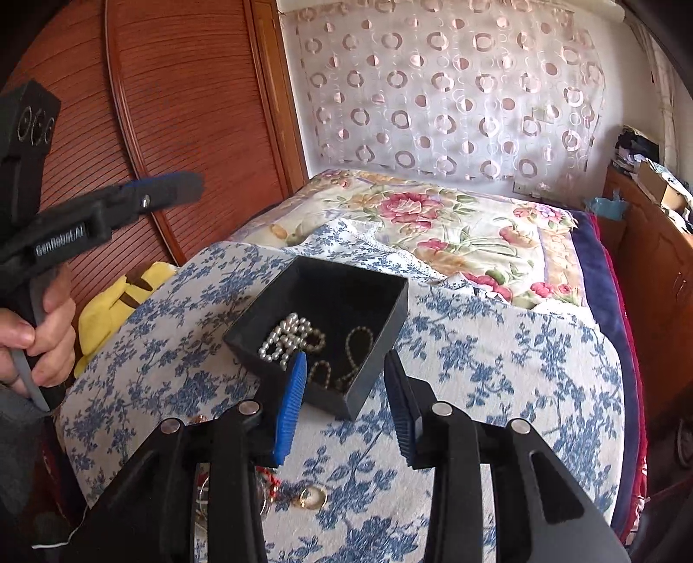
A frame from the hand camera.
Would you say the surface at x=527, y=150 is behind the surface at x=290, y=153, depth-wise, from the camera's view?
no
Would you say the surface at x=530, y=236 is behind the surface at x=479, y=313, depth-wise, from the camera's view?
yes
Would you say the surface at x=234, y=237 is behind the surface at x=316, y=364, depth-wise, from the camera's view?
yes
